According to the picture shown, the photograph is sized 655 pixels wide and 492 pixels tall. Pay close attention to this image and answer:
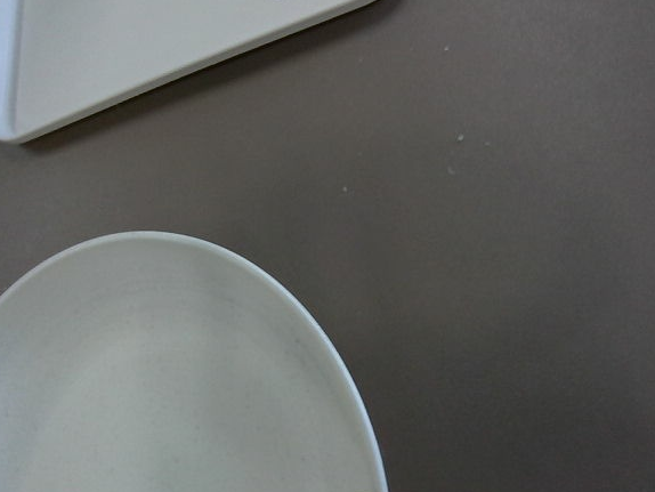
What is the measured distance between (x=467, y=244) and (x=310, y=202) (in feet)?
0.270

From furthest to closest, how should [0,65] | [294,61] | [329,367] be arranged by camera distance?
[0,65] > [294,61] > [329,367]

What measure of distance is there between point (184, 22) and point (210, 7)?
0.065ft

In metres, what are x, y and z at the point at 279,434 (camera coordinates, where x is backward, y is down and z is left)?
(-0.189, 0.067, 0.017)

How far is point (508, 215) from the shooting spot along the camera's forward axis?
23.2 cm

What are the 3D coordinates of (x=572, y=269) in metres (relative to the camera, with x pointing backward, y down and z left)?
(-0.216, 0.010, -0.101)

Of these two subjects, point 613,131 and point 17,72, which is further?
point 17,72

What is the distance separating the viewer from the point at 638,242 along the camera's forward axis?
0.688ft

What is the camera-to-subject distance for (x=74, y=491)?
0.680 feet

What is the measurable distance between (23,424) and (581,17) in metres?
0.303

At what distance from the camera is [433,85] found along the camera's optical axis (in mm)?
263

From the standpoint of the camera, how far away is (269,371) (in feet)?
0.630

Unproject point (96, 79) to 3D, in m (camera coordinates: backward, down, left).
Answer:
(-0.353, -0.111, 0.154)

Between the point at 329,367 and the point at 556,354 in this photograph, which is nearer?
the point at 329,367

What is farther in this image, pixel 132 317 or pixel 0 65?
pixel 0 65

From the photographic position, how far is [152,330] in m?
0.206

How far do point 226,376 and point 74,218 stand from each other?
0.614ft

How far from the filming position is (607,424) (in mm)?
197

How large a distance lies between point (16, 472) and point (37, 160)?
217mm

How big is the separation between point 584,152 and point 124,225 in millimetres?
247

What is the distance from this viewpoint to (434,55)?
268mm

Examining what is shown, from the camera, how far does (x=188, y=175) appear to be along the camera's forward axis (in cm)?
30.4

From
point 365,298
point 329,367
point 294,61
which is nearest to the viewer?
point 329,367
